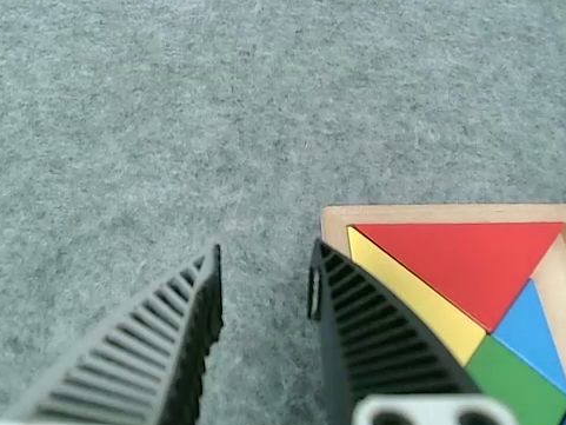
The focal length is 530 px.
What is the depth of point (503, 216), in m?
0.239
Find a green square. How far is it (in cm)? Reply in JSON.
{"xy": [501, 374], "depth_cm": 19.7}
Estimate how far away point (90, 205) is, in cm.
23.8
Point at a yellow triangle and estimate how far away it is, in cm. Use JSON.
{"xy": [457, 331], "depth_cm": 20.6}
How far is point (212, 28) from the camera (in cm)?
31.3
